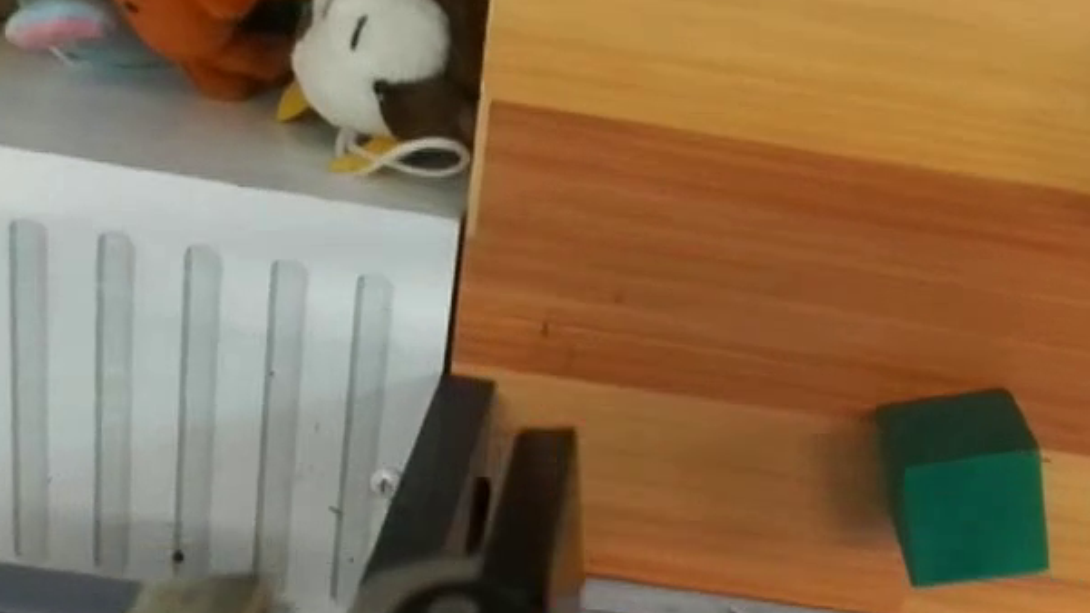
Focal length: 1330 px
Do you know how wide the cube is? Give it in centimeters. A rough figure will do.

roughly 3 cm

